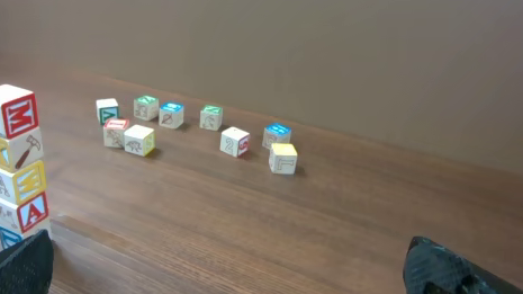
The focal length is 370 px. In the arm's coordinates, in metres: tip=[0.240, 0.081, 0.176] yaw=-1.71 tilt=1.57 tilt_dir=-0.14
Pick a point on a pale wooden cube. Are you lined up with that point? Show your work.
Pale wooden cube: pixel (138, 135)
Where the gripper would land if lowered vertically: below the image
Offset right in the image: about -0.107 m
Offset up in the image: about 0.364 m
Image right, in the arm's axes = (cos(yaw), sin(yaw)) = (cos(-1.71), sin(-1.71)) = (-0.139, -0.990)
Image up, in the arm's axes = (-sin(yaw), cos(yaw)) = (0.990, -0.139)
Move = offset right * image right + offset up * image up = -0.107 * (-0.139, -0.990) + 0.364 * (0.990, -0.139) = (0.375, 0.055) m
New position = tip + move = (0.240, 0.081) + (0.375, 0.055) = (0.615, 0.136) m
Distance to move = sqrt(0.375^2 + 0.055^2) = 0.379 m
Lined up (within 0.02 m)? 0.379 >= 0.02, so no
